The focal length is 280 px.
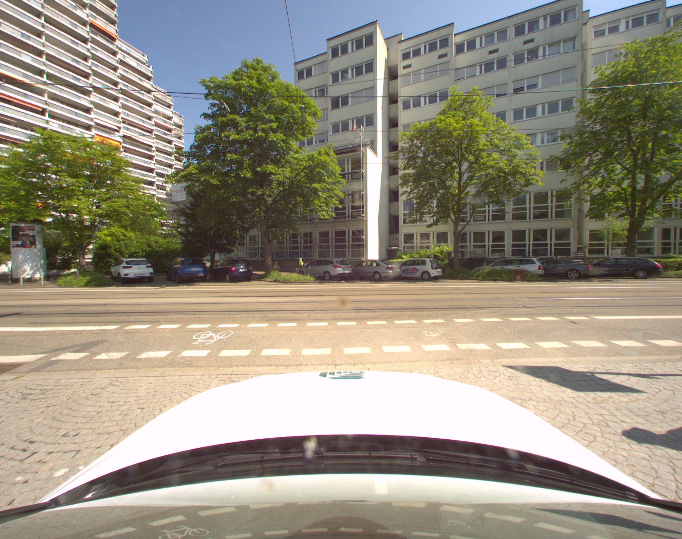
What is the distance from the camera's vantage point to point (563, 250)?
2730cm

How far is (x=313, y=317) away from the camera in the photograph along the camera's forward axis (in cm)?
739

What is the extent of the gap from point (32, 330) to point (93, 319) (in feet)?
3.56

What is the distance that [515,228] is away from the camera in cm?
2878

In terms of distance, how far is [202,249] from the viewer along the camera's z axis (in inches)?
909

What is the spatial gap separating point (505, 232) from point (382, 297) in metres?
26.9

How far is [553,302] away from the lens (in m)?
9.14

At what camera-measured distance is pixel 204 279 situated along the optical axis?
722 inches

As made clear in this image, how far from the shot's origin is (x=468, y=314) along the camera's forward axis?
7398 millimetres

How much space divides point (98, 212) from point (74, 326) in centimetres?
1574

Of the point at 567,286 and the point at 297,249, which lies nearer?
the point at 567,286

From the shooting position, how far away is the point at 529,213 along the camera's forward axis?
28.2 metres

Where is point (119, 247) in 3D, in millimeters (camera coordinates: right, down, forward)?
(-19096, -1905, 23638)

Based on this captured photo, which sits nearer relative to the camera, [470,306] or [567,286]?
[470,306]

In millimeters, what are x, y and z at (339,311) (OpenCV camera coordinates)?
(-61, 1183, 8025)

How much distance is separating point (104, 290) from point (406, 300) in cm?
1489

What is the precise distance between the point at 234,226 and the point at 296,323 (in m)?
17.3

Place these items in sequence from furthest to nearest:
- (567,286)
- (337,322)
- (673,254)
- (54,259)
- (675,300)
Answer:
(673,254)
(54,259)
(567,286)
(675,300)
(337,322)

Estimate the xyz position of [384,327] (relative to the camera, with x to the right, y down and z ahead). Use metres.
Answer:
(0.98, 1.28, 6.26)

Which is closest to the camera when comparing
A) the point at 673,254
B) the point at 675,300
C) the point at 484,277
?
the point at 675,300

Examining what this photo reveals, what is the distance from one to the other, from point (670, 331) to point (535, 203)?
31.3 metres

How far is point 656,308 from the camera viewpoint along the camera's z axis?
7914 millimetres
